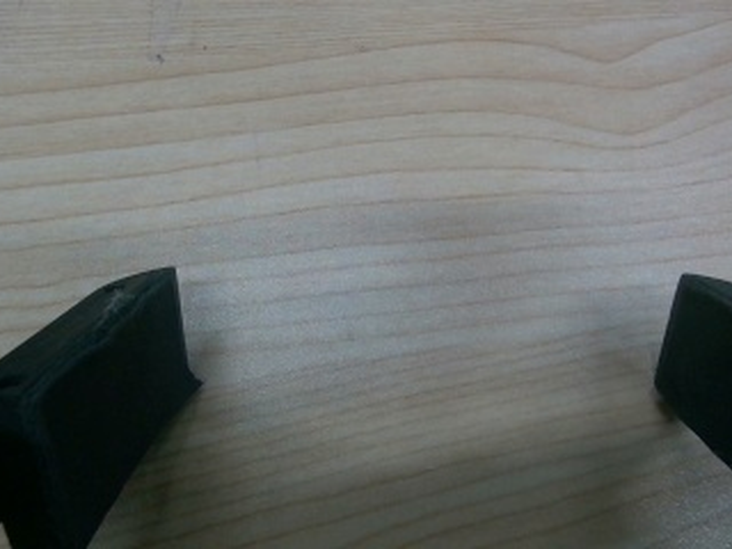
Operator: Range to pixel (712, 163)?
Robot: Approx. 11.9 cm
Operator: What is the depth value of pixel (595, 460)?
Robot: Approx. 9.1 cm
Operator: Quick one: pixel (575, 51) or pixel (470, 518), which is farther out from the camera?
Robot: Pixel (575, 51)
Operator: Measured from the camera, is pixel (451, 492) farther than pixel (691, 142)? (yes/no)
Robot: No
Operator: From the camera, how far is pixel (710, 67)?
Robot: Approx. 13.2 cm
